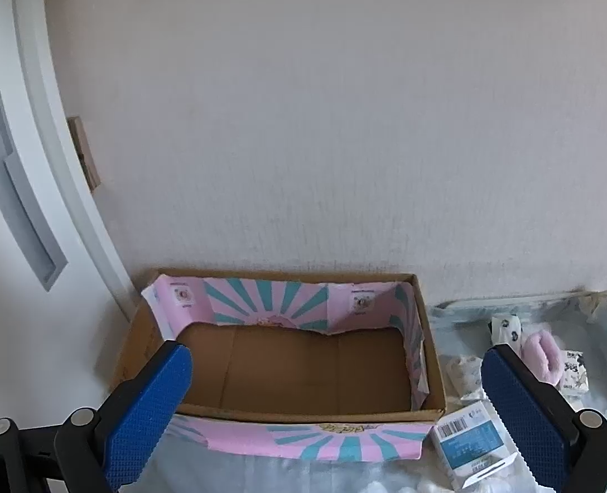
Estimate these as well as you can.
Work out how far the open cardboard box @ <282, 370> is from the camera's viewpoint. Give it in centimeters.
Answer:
40.6 centimeters.
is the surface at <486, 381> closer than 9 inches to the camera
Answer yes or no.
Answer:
Yes.
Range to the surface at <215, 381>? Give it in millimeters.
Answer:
395 millimeters.
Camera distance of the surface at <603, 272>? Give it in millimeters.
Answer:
351 millimeters.
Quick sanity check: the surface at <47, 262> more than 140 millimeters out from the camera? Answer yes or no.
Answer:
Yes.
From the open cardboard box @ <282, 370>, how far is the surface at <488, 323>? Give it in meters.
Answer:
0.284 meters.
